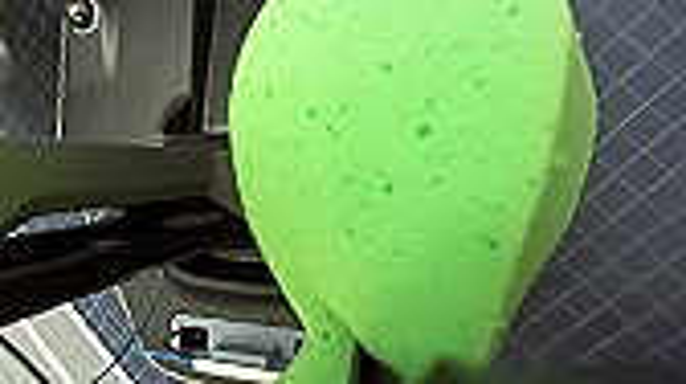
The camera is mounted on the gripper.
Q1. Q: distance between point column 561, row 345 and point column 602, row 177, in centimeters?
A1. 30.4

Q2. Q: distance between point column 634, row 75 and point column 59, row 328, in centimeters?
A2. 132.9

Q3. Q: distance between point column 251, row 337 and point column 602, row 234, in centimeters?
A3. 58.3

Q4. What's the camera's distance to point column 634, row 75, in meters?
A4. 0.546

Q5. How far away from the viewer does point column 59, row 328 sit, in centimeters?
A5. 90.5

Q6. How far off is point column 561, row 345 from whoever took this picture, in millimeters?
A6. 635

